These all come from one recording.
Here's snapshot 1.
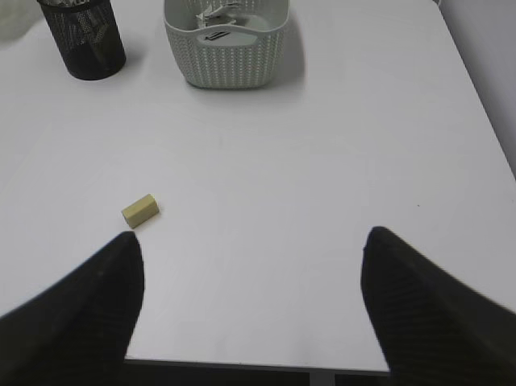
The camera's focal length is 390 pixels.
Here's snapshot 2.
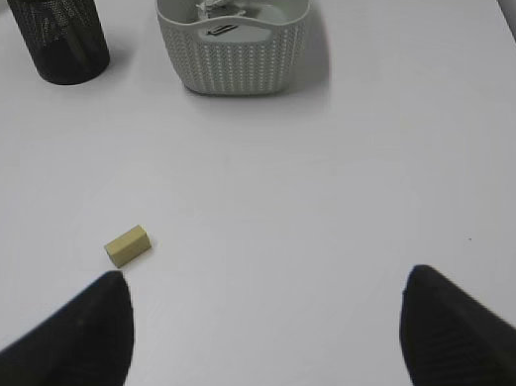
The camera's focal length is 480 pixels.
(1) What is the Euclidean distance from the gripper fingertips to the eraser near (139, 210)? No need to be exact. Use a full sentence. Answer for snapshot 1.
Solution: Distance from the claw tips to the eraser near (139, 210) is estimated at 27cm.
